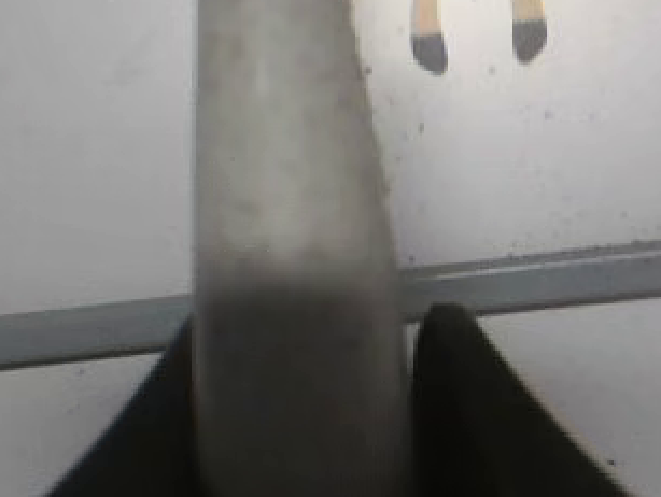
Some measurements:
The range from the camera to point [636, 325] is 17.0 cm.
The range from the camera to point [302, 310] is 9.0 cm.
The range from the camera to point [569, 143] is 16.5 cm.
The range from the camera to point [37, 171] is 17.7 cm.
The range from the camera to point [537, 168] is 16.6 cm.
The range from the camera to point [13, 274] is 17.9 cm.
